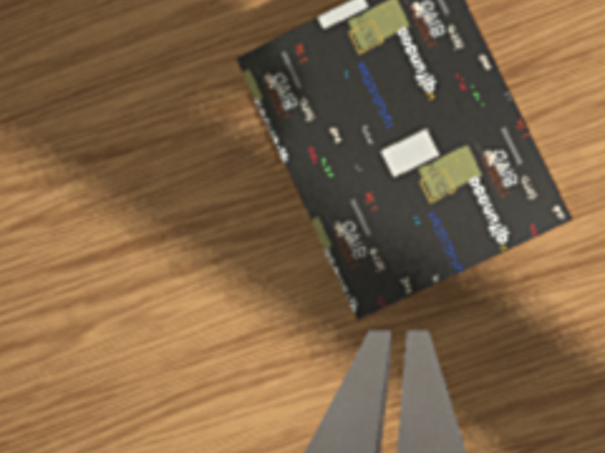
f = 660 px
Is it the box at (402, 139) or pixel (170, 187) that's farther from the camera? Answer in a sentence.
The farther one is pixel (170, 187).
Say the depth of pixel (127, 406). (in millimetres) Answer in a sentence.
Its depth is about 361 mm.
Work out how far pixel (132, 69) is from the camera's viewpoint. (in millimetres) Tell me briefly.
About 346 mm.
